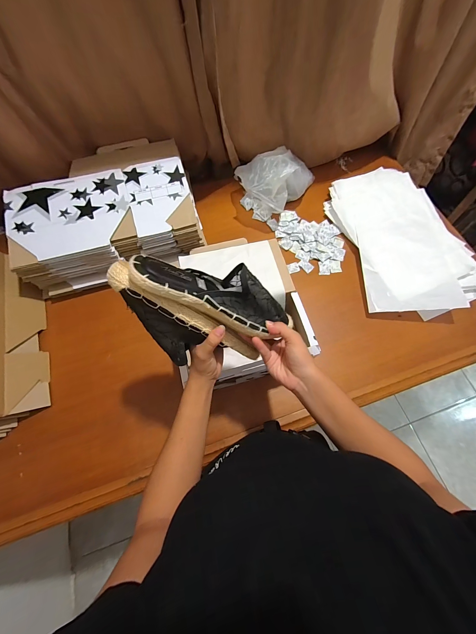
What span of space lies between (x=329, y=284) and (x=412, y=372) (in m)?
0.287

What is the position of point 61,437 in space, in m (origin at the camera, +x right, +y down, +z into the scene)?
(-0.390, 0.266, 0.570)

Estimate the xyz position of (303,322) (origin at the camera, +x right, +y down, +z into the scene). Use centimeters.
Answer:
(13.6, 1.2, 53.9)

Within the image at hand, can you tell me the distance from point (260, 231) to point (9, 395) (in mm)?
726

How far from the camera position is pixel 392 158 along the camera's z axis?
35.03 inches

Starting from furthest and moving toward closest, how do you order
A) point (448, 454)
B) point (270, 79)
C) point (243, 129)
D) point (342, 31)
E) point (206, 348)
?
point (448, 454)
point (243, 129)
point (270, 79)
point (342, 31)
point (206, 348)

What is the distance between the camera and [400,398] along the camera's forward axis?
1.320 m

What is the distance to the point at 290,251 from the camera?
2.425 ft

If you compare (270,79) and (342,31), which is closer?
(342,31)

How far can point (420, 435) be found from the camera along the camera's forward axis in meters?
1.250

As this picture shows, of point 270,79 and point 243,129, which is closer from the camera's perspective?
point 270,79

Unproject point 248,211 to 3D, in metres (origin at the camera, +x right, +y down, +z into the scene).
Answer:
(0.032, -0.328, 0.800)

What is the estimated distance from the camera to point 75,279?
65.0 centimetres

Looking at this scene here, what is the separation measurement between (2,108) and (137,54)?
311mm

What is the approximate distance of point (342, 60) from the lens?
0.563 metres

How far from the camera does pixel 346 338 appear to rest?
63.0 centimetres

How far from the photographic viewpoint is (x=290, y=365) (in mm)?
365

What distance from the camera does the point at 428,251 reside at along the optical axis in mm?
698

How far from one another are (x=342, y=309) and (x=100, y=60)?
0.765m

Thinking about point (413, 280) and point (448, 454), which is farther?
point (448, 454)

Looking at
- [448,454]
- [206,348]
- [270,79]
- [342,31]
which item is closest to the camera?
[206,348]

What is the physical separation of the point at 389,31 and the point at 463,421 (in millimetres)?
1555

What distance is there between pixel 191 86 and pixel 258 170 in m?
0.235
